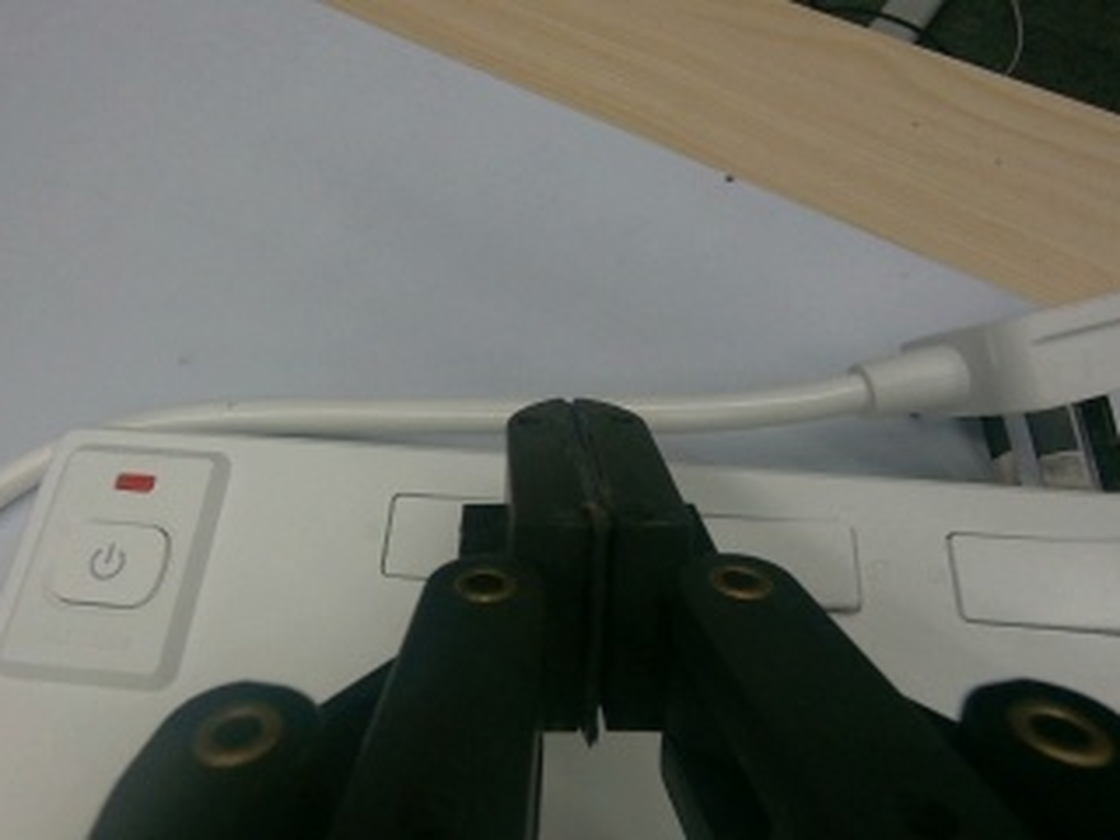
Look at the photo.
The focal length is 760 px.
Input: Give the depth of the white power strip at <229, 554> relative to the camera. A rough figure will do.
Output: approx. 12 centimeters
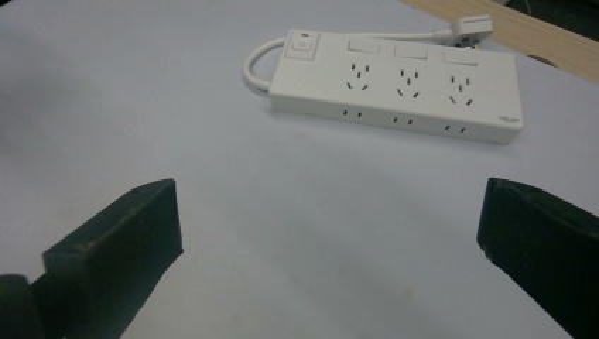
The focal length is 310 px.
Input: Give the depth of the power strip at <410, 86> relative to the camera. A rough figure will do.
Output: approx. 27 centimeters
